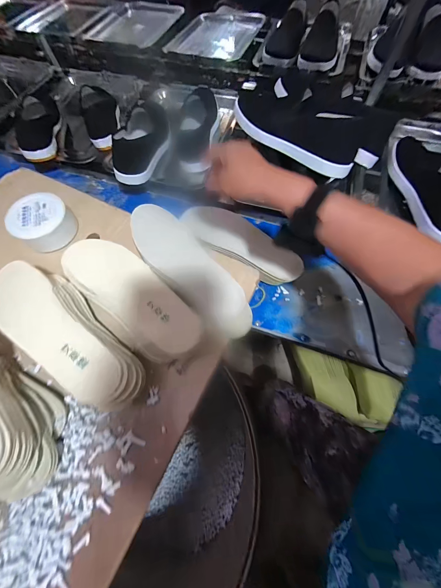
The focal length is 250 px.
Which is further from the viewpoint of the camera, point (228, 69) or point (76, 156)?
point (228, 69)

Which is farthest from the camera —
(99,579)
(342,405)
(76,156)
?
(342,405)

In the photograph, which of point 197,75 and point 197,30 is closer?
point 197,75

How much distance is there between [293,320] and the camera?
47.1 cm

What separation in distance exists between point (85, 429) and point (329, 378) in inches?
28.31

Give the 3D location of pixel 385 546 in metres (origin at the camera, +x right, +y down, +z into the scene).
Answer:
(0.138, 0.212, 0.209)

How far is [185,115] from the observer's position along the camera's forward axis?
2.060ft

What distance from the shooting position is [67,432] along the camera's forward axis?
354 mm

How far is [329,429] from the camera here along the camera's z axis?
0.43 metres

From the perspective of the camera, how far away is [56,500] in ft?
1.07

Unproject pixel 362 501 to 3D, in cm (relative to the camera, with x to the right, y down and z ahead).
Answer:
(14.7, 21.4, 25.7)

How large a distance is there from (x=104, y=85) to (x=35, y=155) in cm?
35.1

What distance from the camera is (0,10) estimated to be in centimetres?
109.8

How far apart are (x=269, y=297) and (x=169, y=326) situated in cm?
22.0

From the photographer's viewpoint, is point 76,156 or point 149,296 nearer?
point 149,296

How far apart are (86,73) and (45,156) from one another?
0.39 meters

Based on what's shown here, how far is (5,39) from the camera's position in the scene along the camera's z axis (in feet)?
3.04

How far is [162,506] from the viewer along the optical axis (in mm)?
675

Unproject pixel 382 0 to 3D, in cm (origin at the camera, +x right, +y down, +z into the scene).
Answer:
(71.5, -129.7, 110.0)

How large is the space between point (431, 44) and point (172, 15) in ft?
2.89

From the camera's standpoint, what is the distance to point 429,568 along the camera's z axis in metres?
0.17

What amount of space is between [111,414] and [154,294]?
0.19m

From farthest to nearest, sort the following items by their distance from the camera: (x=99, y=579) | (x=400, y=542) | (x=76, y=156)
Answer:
(x=76, y=156) → (x=99, y=579) → (x=400, y=542)
